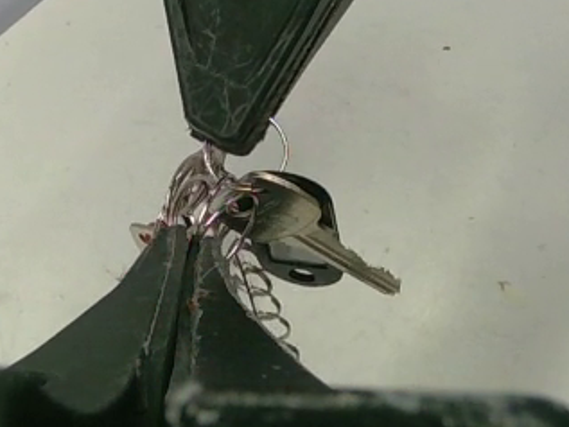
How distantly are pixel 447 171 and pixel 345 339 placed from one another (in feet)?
0.58

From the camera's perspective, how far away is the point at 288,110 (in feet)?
2.14

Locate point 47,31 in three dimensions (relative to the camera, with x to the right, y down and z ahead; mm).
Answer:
(-266, -205, 761)

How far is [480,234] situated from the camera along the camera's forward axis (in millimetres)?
556

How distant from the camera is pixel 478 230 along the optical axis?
55.7 cm

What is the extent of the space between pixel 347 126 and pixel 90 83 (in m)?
0.27

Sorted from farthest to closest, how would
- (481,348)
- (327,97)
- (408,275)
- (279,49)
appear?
1. (327,97)
2. (408,275)
3. (481,348)
4. (279,49)

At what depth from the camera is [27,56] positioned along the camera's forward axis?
0.74 metres

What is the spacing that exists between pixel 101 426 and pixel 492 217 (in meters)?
0.55

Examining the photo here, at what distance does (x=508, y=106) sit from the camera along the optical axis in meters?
0.64

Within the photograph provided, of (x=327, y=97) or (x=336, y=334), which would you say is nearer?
(x=336, y=334)

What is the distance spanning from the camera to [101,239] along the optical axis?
57.7 centimetres

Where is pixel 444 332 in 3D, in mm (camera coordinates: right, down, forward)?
(109, 82, 507)

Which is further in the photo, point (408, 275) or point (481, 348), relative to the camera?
point (408, 275)

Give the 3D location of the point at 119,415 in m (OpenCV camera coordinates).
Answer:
(-0.011, 0.013, 0.047)

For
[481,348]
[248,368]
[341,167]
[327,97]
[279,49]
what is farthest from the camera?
[327,97]

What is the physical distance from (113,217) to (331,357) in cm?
22.0

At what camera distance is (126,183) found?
24.13 inches

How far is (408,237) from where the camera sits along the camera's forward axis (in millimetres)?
558

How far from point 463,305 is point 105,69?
1.396ft

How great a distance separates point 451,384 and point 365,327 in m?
0.07

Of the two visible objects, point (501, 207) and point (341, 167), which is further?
point (341, 167)

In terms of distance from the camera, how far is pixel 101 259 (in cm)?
56.5
